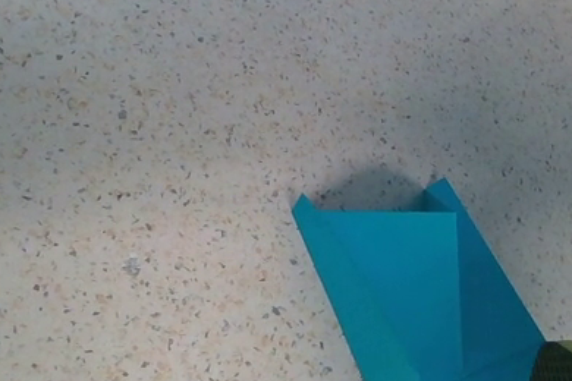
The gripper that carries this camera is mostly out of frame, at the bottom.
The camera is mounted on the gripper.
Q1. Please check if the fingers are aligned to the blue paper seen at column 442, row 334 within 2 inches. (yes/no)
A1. no

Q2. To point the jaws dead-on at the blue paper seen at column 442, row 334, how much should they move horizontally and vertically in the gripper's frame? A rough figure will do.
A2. right by 4 inches and down by 5 inches

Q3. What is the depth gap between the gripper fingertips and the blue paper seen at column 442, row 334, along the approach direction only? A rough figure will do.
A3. 5 inches

